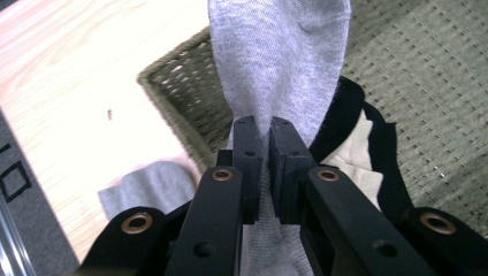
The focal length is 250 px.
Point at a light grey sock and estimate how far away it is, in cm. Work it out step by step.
Position in the image: (157, 186)
Endpoints: (106, 211), (190, 175)
Size in the image = sqrt((190 - 106)**2 + (211 - 175)**2) = 91 px
Physical size ~ 10.3 cm
Depth = focal length * physical size / size in the image = 250 * 10.3 / 91 = 28.3 cm
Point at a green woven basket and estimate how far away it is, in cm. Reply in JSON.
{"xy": [417, 54], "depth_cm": 28.1}
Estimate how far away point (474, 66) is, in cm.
27.4
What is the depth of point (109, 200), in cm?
27.9
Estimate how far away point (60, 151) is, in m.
0.295
